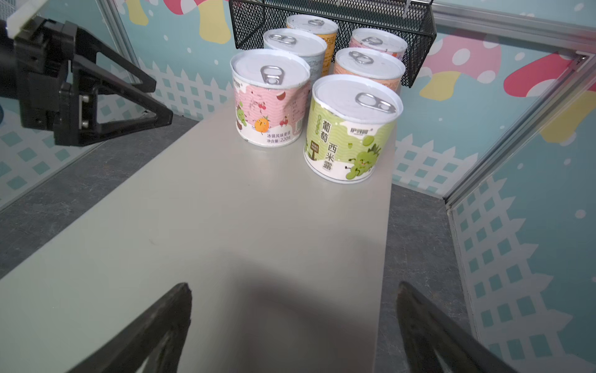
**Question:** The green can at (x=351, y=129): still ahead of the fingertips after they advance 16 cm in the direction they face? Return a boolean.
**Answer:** false

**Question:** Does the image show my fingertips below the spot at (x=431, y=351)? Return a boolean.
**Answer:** False.

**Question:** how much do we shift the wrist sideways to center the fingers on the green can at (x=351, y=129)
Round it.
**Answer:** About 5 cm right.

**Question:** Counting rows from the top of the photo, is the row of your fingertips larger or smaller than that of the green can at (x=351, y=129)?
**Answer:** The row number is larger for the fingertips.

